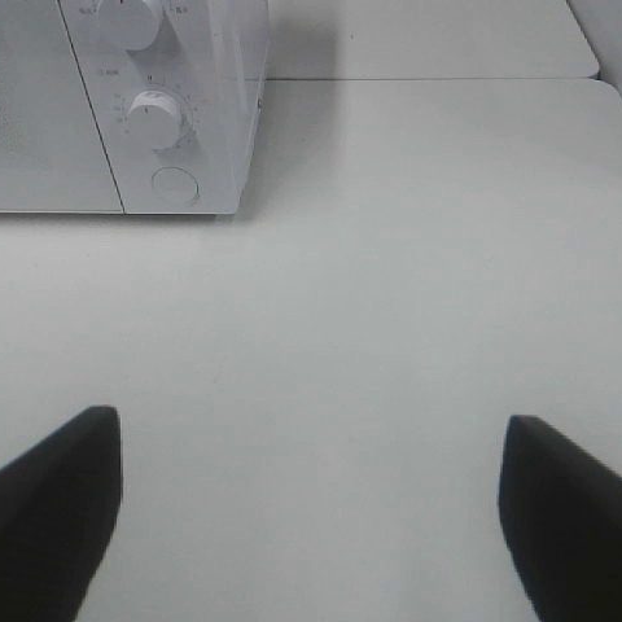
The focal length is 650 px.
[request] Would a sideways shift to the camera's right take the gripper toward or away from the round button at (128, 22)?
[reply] Away from.
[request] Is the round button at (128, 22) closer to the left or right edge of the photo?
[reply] Left.
